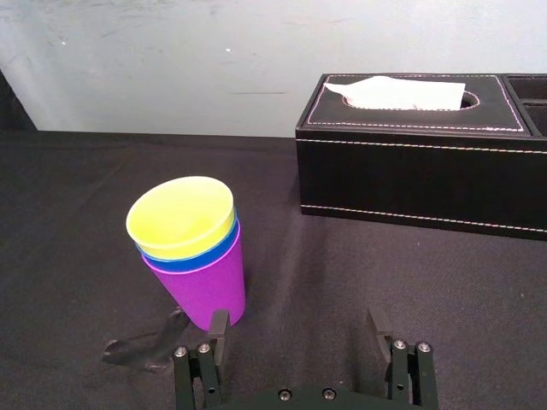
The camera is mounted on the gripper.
- the white tissue at 374,93 to the purple cup at 211,288 straight line: 21.9 centimetres
- the white tissue at 374,93 longest visible dimension: 10.8 centimetres
- lens-to-purple cup at 211,288 distance: 20.9 centimetres
